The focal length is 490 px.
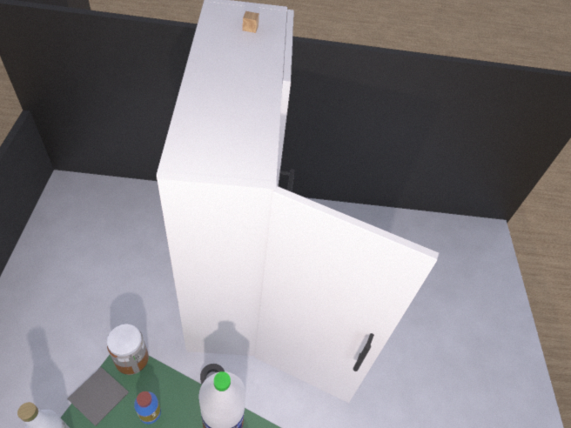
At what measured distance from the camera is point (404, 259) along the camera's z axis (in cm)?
69.9

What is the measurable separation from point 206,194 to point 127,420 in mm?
656

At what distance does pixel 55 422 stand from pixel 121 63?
0.82m

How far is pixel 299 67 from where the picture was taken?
3.873ft

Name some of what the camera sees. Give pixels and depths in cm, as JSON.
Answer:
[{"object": "jar", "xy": [127, 349], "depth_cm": 107.3}, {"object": "bottle", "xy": [147, 407], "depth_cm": 103.8}]

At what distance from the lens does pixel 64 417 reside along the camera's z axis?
3.580 feet

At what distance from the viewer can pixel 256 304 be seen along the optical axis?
1007mm

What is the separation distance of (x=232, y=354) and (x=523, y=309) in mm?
831

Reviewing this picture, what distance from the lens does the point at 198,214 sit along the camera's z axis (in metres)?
0.78

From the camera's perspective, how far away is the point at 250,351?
3.932 feet

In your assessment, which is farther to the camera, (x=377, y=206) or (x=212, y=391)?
(x=377, y=206)

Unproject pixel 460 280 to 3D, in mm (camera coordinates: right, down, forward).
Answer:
(512, 196, 1415)

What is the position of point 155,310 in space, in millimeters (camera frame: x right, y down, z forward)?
(-338, 252, 1269)

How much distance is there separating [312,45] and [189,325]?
0.70 metres

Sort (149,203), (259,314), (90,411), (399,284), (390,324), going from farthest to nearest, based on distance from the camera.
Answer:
(149,203)
(90,411)
(259,314)
(390,324)
(399,284)

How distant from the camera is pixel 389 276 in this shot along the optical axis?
2.434 feet

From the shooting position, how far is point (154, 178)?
1534 mm

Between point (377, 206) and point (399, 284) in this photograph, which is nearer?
point (399, 284)
